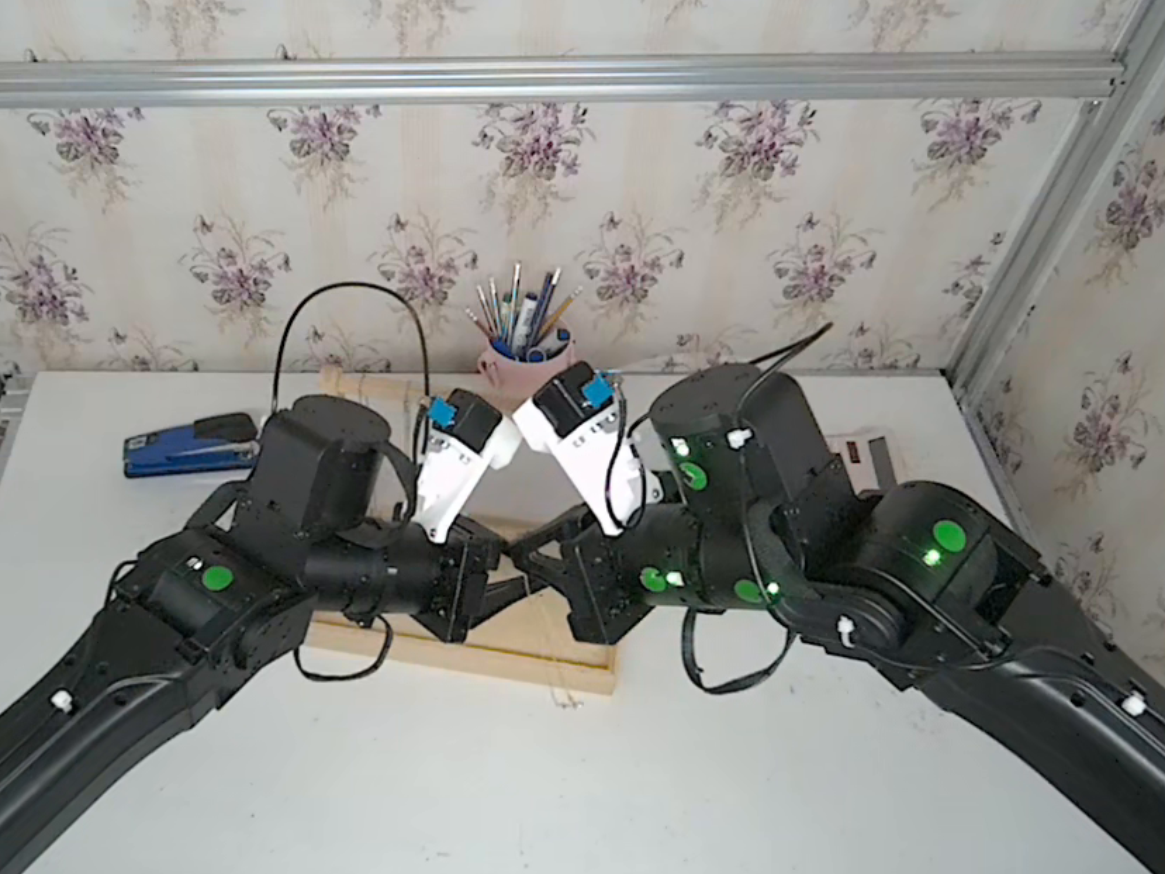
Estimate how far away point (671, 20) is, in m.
0.957
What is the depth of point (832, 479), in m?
0.487
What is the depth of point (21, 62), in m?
0.961
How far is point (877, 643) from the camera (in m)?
0.440
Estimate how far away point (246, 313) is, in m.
1.192
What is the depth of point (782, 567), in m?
0.475
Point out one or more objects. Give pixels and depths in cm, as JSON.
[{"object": "pens in pink cup", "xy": [524, 325], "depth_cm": 113.7}]
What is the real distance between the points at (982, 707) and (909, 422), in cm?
85.4
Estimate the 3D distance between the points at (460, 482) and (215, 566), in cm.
16.3
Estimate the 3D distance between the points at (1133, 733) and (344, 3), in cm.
83.6
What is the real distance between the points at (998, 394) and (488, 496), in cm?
87.8
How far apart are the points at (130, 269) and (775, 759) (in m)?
0.839
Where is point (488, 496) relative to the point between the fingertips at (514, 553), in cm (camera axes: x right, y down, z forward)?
-1.7, -3.8, -3.0
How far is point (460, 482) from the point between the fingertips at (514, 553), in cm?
6.6
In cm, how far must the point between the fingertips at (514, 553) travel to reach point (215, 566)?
20.4
